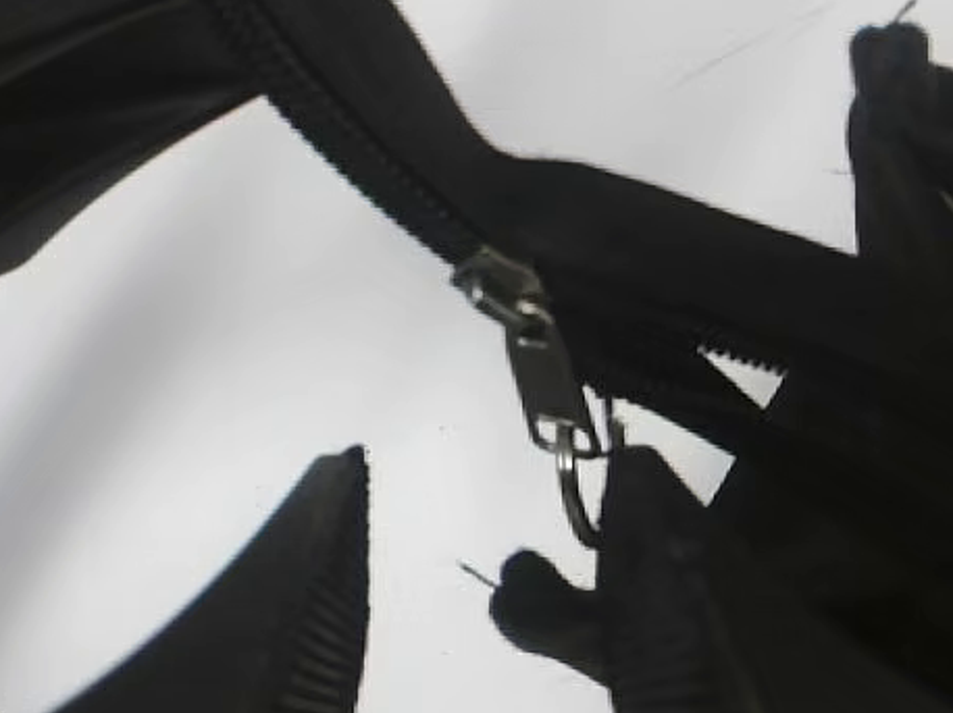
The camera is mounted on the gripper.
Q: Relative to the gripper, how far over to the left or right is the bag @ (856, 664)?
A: 3 centimeters right.
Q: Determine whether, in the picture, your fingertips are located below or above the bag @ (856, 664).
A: Above.
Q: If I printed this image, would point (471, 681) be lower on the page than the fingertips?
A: Yes.
